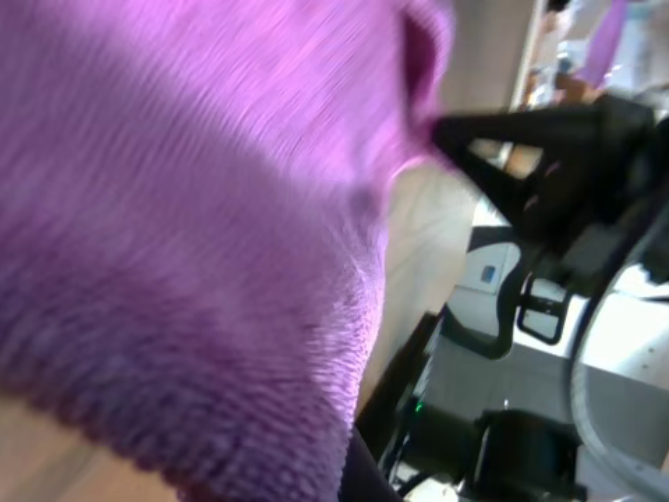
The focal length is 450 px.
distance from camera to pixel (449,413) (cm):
43
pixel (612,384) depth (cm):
306
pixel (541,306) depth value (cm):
179
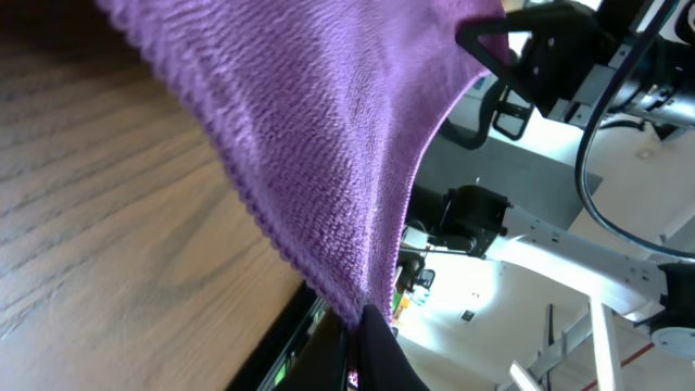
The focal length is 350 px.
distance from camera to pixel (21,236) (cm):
9
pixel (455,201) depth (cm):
48
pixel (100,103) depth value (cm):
9
